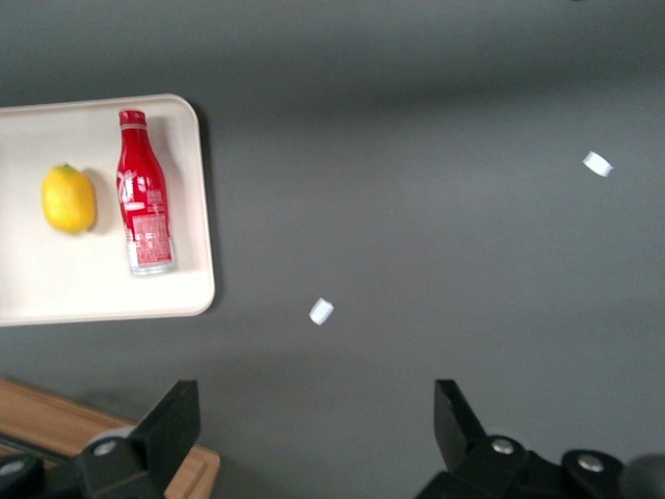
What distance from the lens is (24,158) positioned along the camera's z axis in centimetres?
50.2

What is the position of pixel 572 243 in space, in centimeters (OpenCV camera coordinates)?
(28.9, -0.8, 48.9)

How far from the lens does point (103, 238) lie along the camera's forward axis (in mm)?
508

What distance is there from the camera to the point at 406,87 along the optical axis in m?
0.48

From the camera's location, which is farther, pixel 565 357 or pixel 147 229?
pixel 565 357

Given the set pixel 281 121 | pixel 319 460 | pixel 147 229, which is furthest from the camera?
pixel 319 460

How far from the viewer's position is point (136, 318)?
516 mm

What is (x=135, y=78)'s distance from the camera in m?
0.49

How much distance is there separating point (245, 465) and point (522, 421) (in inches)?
14.40

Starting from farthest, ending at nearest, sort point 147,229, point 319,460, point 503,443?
point 319,460 → point 147,229 → point 503,443

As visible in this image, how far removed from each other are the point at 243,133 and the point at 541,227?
15.10 inches

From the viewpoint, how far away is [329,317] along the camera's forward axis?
19.96 inches

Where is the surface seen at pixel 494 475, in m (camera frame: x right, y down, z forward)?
(0.032, 0.047, 0.082)

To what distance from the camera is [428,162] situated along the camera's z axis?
0.49 metres

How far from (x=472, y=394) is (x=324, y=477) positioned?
22.3cm

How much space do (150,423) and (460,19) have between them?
52.4 centimetres

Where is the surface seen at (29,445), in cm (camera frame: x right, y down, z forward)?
(-34.2, 21.7, 44.1)

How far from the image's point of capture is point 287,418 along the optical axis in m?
0.52

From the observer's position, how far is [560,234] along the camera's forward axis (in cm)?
48.8

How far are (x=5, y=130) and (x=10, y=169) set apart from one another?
0.161ft

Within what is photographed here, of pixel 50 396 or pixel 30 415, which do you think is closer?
pixel 30 415

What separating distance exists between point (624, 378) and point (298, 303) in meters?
0.42
